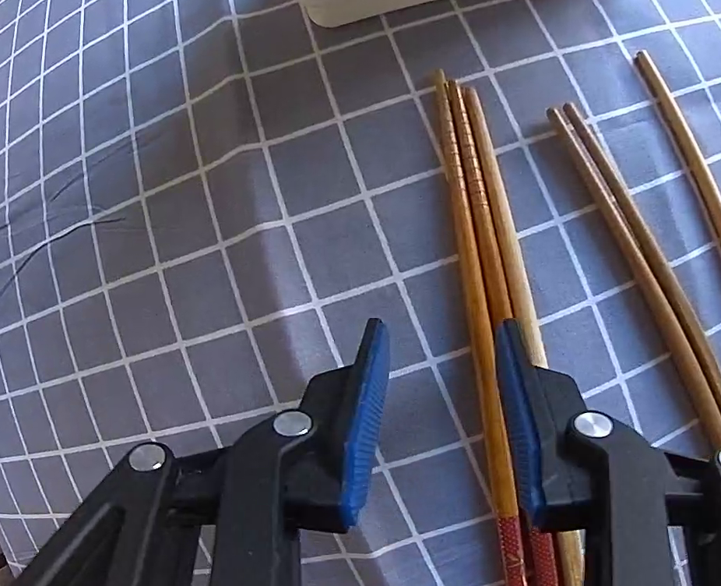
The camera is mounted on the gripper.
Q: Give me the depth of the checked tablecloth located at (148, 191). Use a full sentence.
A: In camera coordinates, the checked tablecloth located at (148, 191) has a depth of 16.0 cm.
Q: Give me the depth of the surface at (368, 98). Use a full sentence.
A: In camera coordinates, the surface at (368, 98) has a depth of 14.9 cm.
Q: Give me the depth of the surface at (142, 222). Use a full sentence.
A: In camera coordinates, the surface at (142, 222) has a depth of 16.0 cm.
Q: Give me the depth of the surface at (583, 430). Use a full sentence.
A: In camera coordinates, the surface at (583, 430) has a depth of 7.4 cm.
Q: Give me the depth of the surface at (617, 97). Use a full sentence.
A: In camera coordinates, the surface at (617, 97) has a depth of 13.6 cm.
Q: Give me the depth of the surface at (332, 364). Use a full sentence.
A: In camera coordinates, the surface at (332, 364) has a depth of 14.7 cm.
